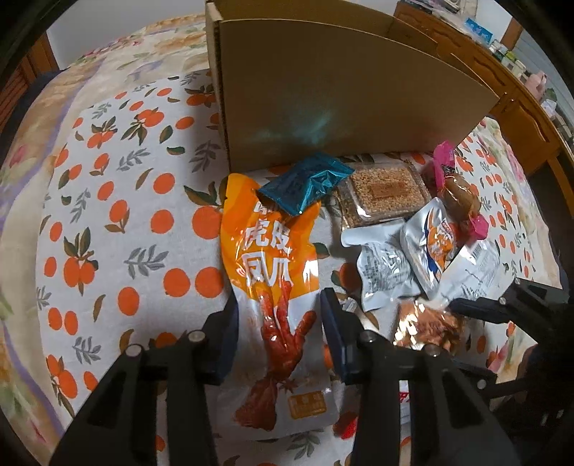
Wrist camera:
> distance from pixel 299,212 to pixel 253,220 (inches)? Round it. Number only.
1
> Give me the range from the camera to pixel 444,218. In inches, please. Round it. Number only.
7
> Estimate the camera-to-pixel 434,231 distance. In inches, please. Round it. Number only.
6
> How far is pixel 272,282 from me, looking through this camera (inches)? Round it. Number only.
5
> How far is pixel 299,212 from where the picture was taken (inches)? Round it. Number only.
5
